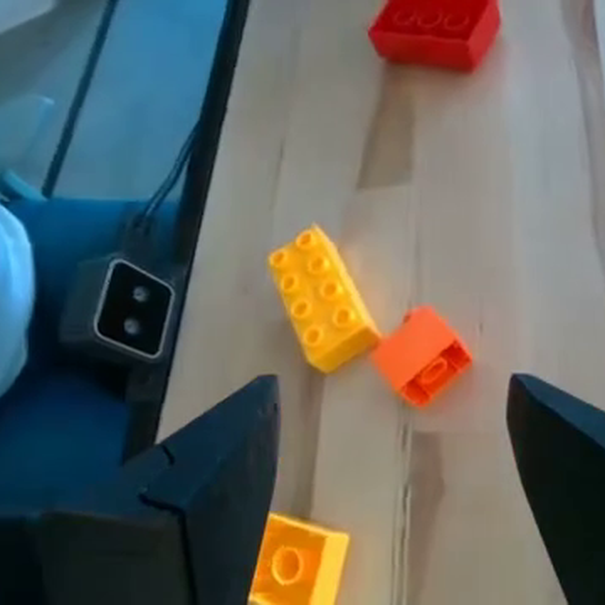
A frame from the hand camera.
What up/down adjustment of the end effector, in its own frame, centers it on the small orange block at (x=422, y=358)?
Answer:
down: 37mm
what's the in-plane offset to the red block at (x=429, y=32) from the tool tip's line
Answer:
right: 32mm, up: 90mm
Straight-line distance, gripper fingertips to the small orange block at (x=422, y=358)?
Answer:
around 101mm
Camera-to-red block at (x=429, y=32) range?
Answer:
around 289mm
